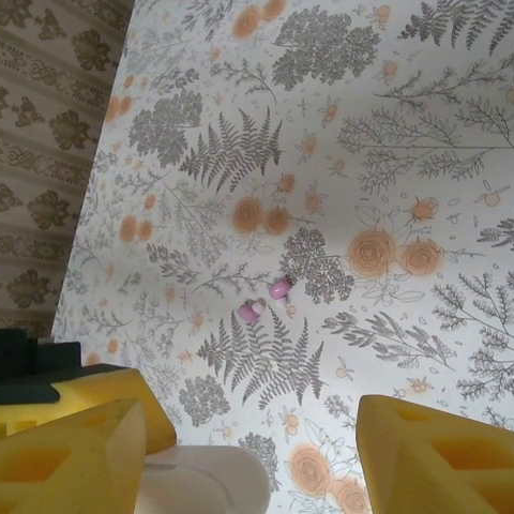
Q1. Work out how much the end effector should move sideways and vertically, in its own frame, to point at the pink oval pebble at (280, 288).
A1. Right by 3.3 cm; down by 12.1 cm

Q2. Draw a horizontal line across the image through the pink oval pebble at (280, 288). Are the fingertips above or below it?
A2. Below

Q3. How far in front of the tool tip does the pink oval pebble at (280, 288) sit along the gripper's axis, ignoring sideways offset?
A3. Roughly 27.3 cm

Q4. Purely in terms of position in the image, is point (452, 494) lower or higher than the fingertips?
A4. Lower

